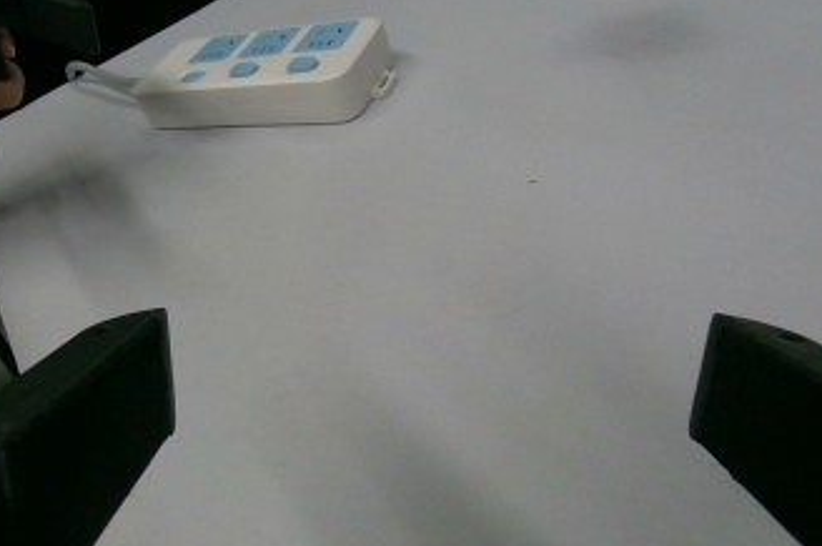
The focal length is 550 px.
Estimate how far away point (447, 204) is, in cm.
24.0
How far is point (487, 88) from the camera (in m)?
0.29
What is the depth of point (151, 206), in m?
0.31
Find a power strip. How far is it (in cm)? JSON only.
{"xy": [304, 73], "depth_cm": 29.8}
